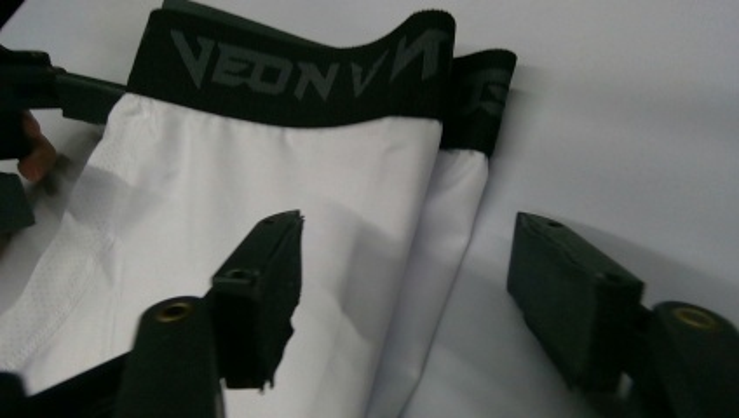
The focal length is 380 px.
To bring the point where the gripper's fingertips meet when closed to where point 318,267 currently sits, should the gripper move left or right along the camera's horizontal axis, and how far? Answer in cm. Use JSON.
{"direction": "left", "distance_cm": 2.6}

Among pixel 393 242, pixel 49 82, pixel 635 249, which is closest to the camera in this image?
pixel 635 249

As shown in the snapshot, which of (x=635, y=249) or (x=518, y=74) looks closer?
(x=635, y=249)

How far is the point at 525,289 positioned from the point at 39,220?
0.262 metres

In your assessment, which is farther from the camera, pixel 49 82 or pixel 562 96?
pixel 49 82

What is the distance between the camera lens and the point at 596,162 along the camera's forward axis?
4.29 inches

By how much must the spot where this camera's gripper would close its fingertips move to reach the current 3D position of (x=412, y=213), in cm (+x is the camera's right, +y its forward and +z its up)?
(0.4, 0.4, 0.5)

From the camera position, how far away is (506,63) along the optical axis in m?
0.120

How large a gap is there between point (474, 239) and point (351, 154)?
5.0cm

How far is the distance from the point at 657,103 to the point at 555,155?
3.1 cm

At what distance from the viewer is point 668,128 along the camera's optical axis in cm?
10.5

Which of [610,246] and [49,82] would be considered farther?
[49,82]

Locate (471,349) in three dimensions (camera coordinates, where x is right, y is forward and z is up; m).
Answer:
(0.028, 0.102, -0.038)

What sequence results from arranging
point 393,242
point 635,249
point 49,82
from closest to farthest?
1. point 635,249
2. point 393,242
3. point 49,82

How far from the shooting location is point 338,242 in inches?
5.14

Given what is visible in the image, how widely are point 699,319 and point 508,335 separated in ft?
0.154

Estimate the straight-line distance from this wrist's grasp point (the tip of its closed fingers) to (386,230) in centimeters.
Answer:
1.0

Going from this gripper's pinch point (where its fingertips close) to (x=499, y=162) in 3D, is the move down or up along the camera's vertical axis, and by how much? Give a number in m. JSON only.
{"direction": "up", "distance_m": 0.021}

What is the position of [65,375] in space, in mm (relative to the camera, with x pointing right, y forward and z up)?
(-123, 152, -68)

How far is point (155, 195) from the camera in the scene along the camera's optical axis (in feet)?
0.544

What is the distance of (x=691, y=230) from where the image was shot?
93 mm

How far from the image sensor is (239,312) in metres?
0.064

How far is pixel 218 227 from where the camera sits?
0.154 meters

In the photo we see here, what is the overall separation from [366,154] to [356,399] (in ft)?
0.247

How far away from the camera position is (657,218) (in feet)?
0.318

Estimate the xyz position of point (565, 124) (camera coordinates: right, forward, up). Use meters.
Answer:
(0.061, 0.118, 0.026)

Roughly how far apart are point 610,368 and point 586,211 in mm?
51
